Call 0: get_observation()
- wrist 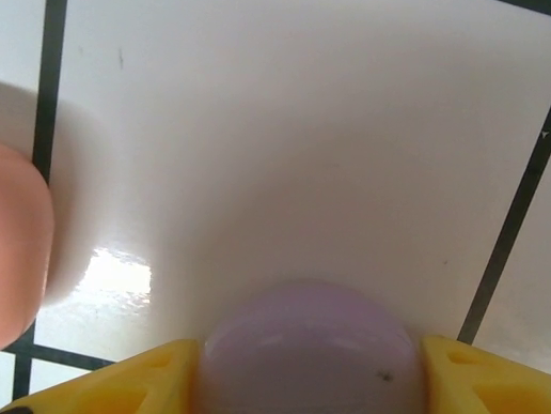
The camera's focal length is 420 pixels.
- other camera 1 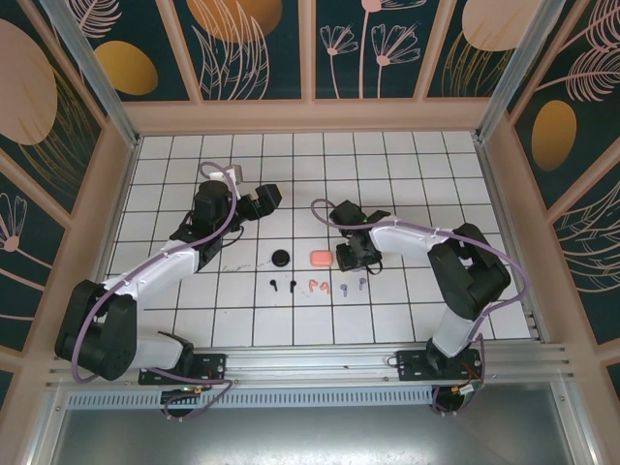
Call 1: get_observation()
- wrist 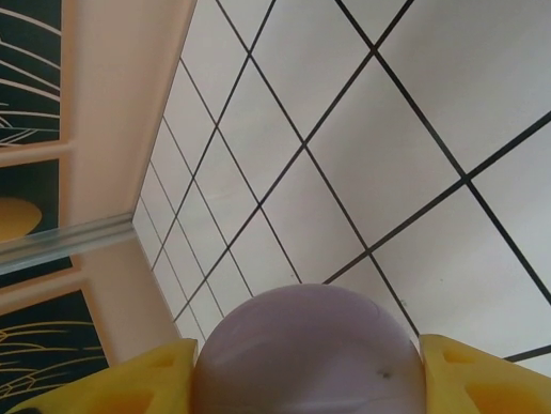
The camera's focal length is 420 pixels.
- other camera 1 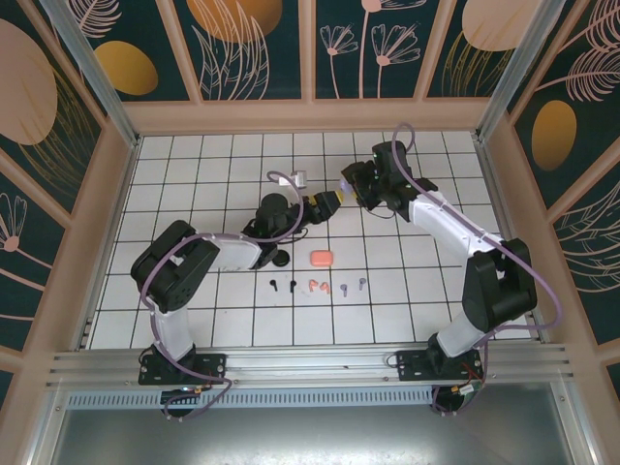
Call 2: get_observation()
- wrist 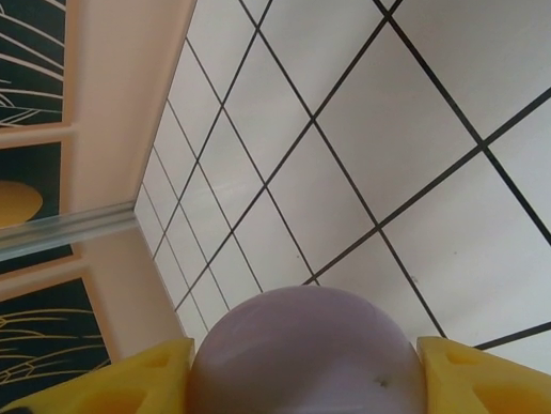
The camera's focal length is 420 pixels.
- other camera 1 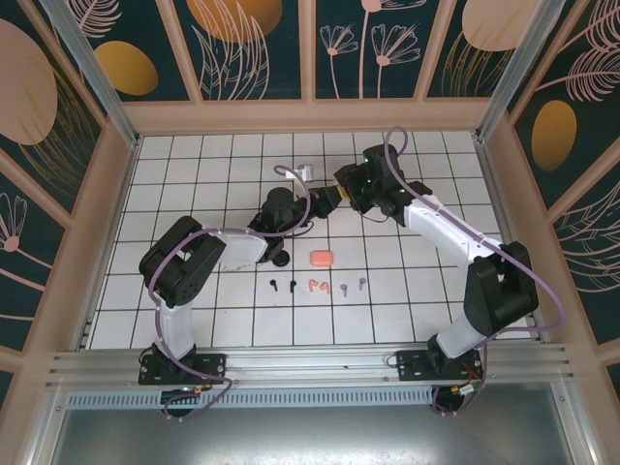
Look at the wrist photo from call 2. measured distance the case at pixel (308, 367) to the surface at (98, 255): 0.789 metres
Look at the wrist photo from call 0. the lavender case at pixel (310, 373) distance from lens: 0.079 metres
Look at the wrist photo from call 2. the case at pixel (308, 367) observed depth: 0.077 metres
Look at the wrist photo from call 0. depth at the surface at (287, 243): 0.091 metres
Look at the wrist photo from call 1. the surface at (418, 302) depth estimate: 0.284 metres
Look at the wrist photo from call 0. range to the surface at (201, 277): 0.095 metres
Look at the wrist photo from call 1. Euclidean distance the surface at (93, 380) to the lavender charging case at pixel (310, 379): 0.038 metres
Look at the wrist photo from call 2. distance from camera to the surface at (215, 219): 0.518 metres
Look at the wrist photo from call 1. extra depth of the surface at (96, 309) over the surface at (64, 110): 0.239 metres
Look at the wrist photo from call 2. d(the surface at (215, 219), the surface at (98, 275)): 0.367 metres
